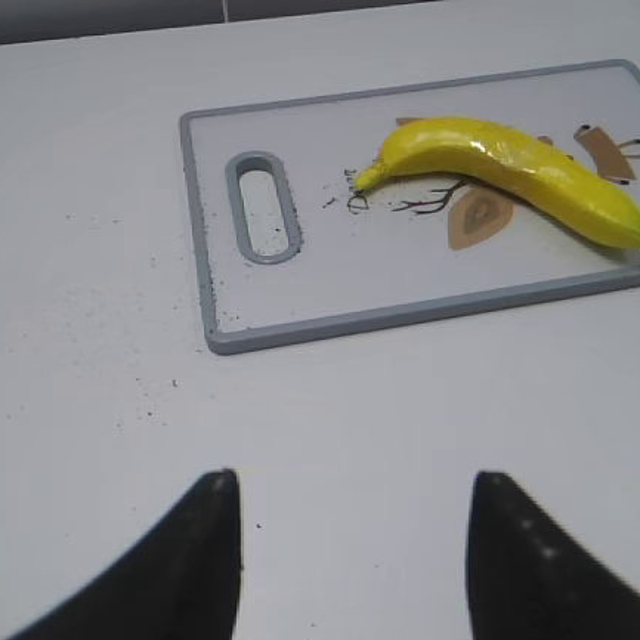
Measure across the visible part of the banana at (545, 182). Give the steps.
Actual span ≈ 16.1 cm
Endpoints: (382, 146), (635, 203)
Span in the image = sqrt((635 - 382)^2 + (203 - 146)^2) = 259 px
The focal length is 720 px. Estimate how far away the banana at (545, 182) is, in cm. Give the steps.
Depth = focal length * actual span / span in the image = 720 * 16.1 / 259 = 44.8 cm
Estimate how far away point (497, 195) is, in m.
0.483
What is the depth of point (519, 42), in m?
0.608
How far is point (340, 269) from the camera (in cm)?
44.9
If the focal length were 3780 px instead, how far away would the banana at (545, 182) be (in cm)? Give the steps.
Depth = focal length * actual span / span in the image = 3780 * 16.1 / 259 = 235.0 cm
